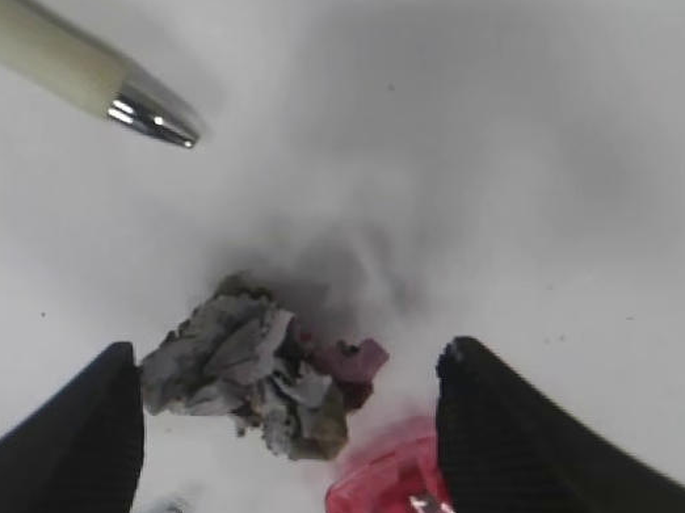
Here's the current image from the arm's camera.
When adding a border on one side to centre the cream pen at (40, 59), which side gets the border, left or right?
left

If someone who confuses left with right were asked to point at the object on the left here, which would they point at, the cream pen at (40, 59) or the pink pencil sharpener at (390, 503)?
the pink pencil sharpener

